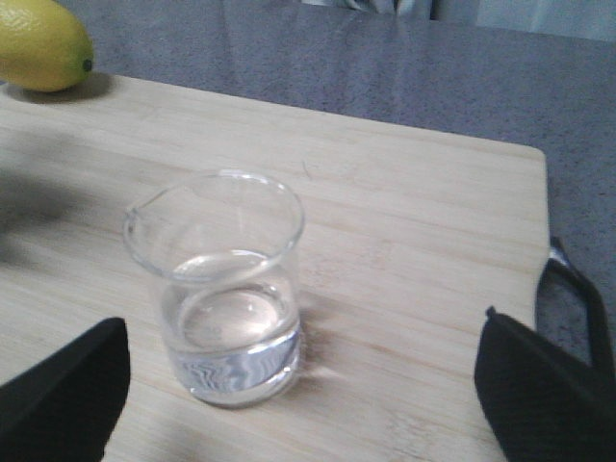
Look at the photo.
remaining fingertip advance to the lemon at pixel (45, 43) (cm)? Format: JSON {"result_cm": 22.4}
How far apart sideways are the gripper tips and the lemon at pixel (45, 43), and in what direction (cm)? Format: JSON Count left as positive. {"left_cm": 16.5}
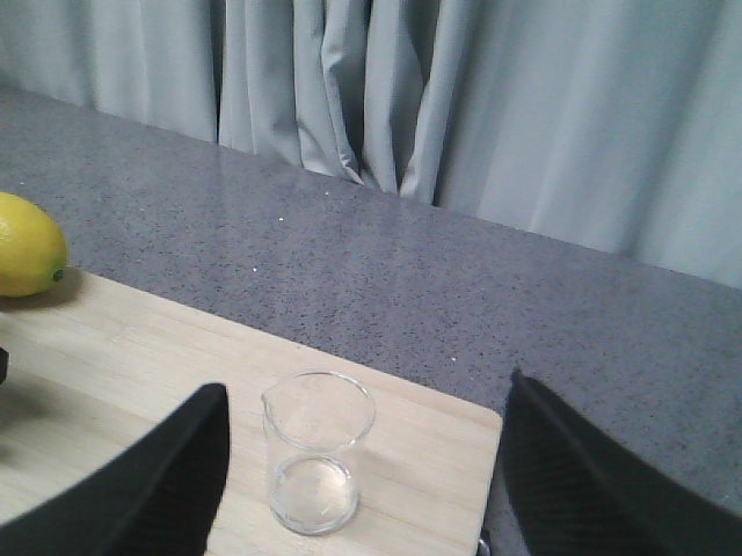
remaining fingertip advance to the lemon at pixel (31, 240) (cm)? Format: JSON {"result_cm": 24.7}
How far apart sideways are the gripper tips and the lemon at pixel (31, 240), and in what direction (cm)? Format: JSON Positive means left. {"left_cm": 21.2}
